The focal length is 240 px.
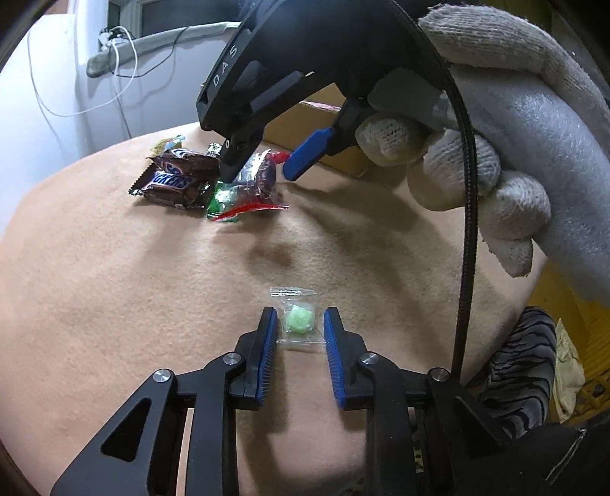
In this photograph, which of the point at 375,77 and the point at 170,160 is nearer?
the point at 375,77

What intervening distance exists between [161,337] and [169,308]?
0.061ft

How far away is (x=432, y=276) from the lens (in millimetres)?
156

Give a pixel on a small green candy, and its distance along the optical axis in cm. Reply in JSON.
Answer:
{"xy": [299, 321], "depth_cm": 12.1}

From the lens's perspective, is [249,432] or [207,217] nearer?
[249,432]

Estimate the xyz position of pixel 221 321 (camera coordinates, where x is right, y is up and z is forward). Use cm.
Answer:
(-4.4, -3.7, 12.0)

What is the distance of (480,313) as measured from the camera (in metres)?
0.139

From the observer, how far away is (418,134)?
0.071m

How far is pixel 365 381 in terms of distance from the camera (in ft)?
0.225

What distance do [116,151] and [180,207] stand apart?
0.201 meters

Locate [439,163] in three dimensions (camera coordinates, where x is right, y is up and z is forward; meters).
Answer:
(0.045, 0.030, 0.063)

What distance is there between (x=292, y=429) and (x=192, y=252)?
124 mm

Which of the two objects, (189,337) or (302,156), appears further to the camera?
(302,156)

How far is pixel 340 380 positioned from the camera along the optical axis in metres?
0.070

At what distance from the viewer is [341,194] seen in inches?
8.00

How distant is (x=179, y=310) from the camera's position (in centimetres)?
12.0

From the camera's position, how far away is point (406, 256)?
6.53 inches

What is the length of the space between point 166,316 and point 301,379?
83 mm
